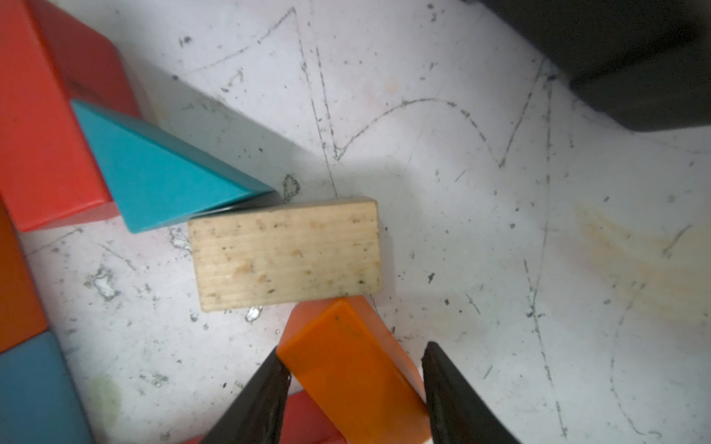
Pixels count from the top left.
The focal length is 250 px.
> Report the depth value at the teal triangle seen at column 161, row 173. (Unit: centimeters) No need to be exact. Return JSON.
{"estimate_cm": 7}
> So how far away from us is the orange brick seen at column 346, row 387 in this picture (centimeters)? No need to be exact. Return JSON.
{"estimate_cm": 9}
> So how far away from us is pixel column 531, row 175 in this picture (centimeters)? No need to be exact. Return JSON.
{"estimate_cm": 11}
> Check the photo: how much farther is pixel column 95, row 325 than pixel column 72, row 79 (centimeters)? No need to be exact. Return JSON.
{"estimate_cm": 3}
> Let me know how far beyond the plain-wood brick seen at column 286, row 255 pixel column 533, row 78 sits along the viewing direction. (Unit: centimeters) No need to be exact. Return JSON.
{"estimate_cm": 3}
